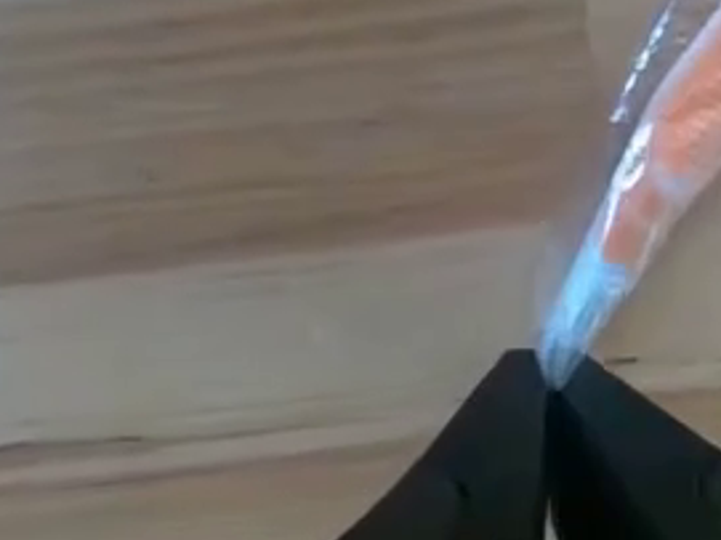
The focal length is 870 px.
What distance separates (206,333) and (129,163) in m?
0.022

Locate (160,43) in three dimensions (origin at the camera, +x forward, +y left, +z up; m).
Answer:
(0.093, 0.021, 0.024)

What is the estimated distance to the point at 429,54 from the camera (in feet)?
0.306

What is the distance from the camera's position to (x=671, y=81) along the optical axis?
9.4 centimetres

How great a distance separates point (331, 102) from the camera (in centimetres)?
9.5

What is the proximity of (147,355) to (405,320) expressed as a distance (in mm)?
31

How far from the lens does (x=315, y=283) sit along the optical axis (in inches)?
4.04

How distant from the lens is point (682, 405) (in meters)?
0.109

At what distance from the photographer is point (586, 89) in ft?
0.310

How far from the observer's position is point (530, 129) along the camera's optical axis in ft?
0.315

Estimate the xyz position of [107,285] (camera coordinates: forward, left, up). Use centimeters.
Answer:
(10.3, 2.8, -0.2)

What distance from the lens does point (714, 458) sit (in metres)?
0.071

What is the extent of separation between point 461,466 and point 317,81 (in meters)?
0.045

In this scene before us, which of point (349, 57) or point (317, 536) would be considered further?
point (317, 536)

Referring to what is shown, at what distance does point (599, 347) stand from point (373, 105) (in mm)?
41

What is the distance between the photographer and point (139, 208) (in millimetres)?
99

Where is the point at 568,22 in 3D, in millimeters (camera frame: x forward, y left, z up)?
(92, -23, 27)

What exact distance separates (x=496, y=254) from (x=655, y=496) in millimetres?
42
